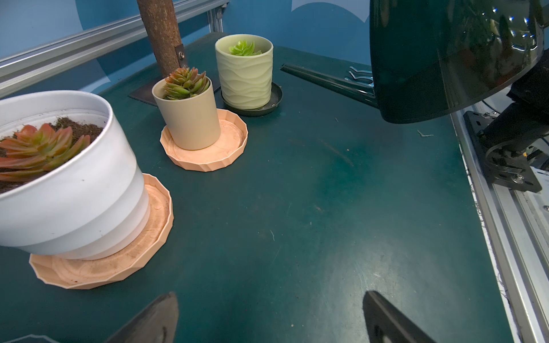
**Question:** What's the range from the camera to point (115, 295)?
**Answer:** Roughly 19.6 centimeters.

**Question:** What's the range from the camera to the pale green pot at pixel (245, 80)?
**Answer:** Roughly 34.2 centimeters.

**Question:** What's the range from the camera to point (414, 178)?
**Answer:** Roughly 30.9 centimeters.

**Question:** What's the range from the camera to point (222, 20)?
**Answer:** Roughly 63.2 centimeters.

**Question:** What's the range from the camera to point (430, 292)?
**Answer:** Roughly 21.2 centimeters.

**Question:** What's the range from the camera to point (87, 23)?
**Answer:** Roughly 35.9 centimeters.

